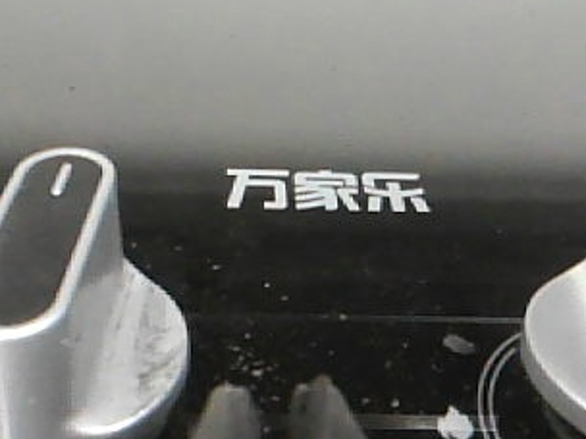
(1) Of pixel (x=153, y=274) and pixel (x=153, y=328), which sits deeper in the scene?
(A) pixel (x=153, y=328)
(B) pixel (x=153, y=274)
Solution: B
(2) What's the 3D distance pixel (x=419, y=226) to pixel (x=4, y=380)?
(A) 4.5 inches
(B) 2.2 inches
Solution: A
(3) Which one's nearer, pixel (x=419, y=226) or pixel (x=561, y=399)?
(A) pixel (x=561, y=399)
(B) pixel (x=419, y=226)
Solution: A
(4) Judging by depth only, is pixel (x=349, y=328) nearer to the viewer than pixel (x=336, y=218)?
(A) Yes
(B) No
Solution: A
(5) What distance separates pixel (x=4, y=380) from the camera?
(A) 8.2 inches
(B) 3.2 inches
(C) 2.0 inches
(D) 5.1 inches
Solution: D
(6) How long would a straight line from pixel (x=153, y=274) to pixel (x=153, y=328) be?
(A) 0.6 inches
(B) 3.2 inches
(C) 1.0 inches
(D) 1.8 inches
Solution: D
